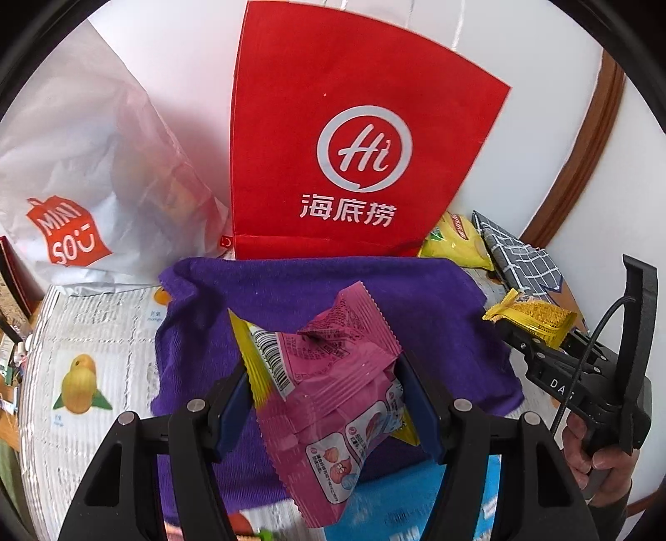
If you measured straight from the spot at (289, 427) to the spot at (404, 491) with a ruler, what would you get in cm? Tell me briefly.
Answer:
The spot at (404, 491) lies at a distance from the spot at (289, 427) of about 10.4 centimeters.
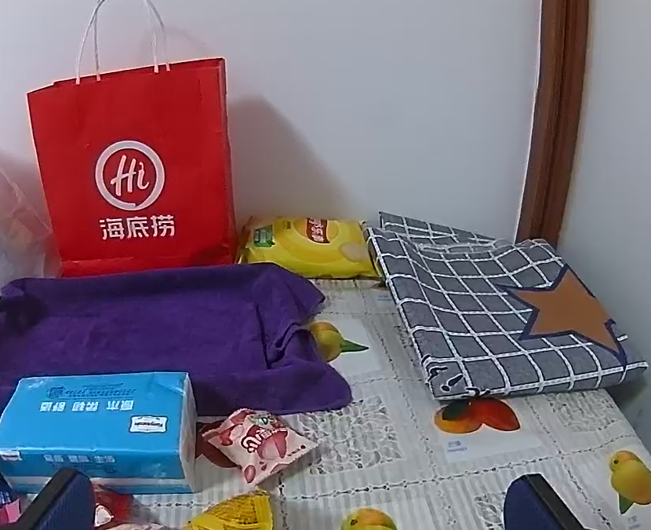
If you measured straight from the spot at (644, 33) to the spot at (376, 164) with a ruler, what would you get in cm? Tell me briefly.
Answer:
The spot at (376, 164) lies at a distance from the spot at (644, 33) of about 42.2 centimeters.
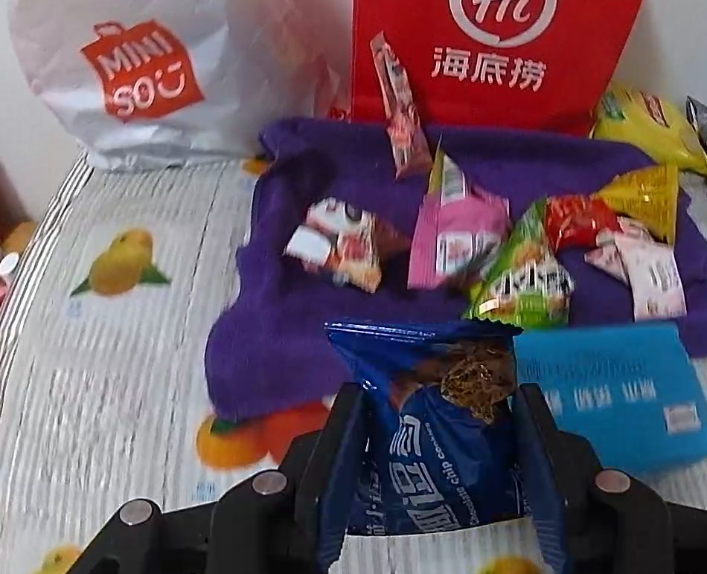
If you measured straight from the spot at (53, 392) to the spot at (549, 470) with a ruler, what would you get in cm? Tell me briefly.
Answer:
The spot at (549, 470) lies at a distance from the spot at (53, 392) of about 30.3 centimeters.
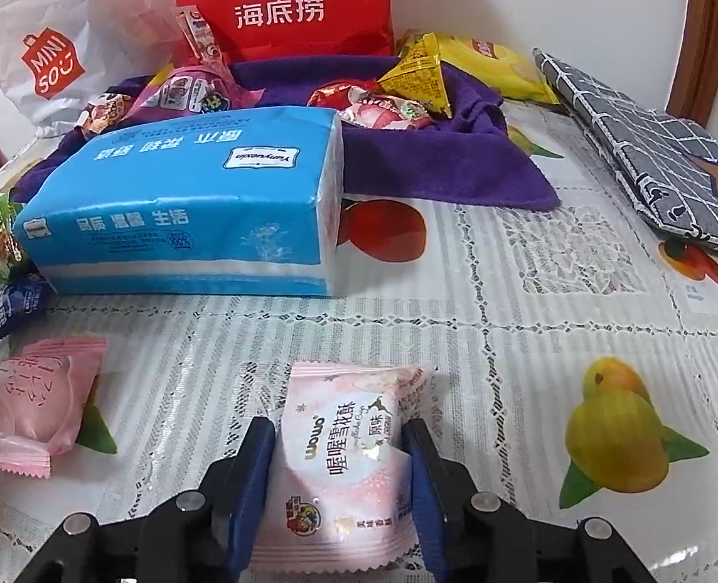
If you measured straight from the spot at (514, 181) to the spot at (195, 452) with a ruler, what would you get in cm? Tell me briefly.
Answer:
The spot at (195, 452) lies at a distance from the spot at (514, 181) of about 21.7 centimeters.
